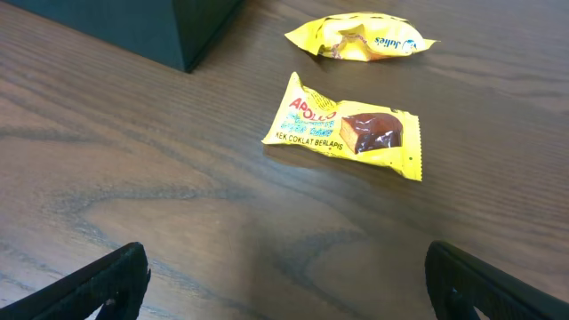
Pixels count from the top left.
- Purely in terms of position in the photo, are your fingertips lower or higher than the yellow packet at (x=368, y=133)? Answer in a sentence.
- In the photo, the fingertips appear lower than the yellow packet at (x=368, y=133).
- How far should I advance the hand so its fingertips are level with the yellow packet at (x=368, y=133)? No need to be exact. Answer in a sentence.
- Projected onto the approach axis, the distance from the fingertips to the yellow packet at (x=368, y=133) comes to 0.11 m.
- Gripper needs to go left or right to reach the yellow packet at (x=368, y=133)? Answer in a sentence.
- In this image, the yellow packet at (x=368, y=133) sits on the gripper's right.
